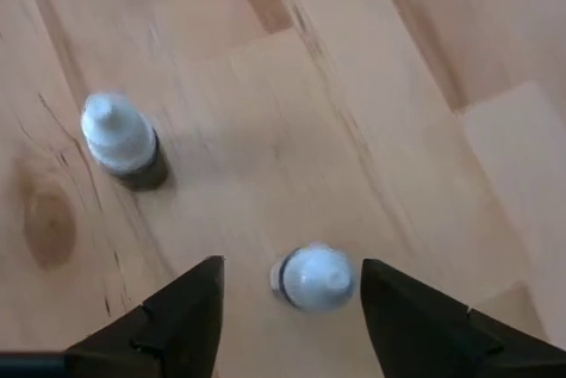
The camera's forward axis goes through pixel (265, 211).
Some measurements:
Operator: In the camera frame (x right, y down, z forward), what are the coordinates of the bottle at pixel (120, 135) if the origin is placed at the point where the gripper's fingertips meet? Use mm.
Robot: [-46, -38, -13]
